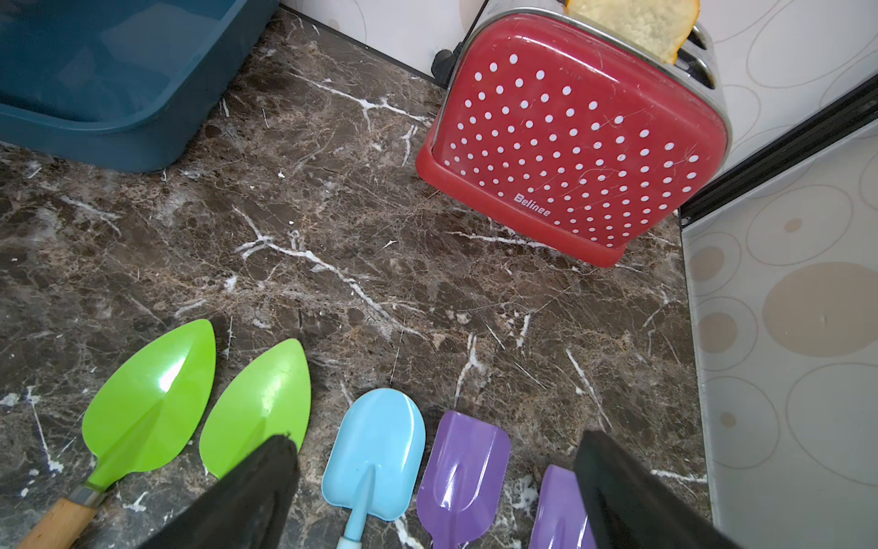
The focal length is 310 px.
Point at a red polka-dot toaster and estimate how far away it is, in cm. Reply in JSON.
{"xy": [570, 151], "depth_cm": 28.1}
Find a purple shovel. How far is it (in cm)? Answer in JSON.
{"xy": [462, 462], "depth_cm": 25.9}
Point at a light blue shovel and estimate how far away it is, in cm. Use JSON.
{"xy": [379, 442], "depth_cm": 25.5}
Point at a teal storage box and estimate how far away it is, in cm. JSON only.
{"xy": [95, 138], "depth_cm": 23.6}
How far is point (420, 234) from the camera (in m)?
0.35
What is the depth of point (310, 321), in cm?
28.8
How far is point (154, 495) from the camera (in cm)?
21.8
